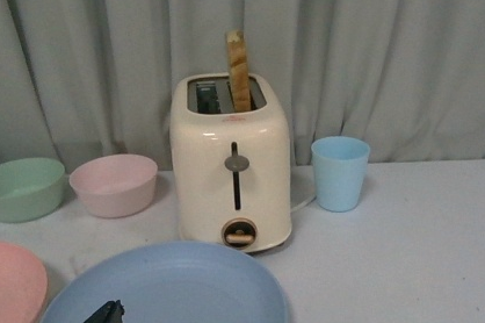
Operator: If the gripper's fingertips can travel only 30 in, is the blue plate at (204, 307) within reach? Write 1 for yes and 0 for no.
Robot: 1
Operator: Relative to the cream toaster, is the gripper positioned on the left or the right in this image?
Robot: Right.
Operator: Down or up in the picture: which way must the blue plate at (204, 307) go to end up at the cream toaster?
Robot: Up.
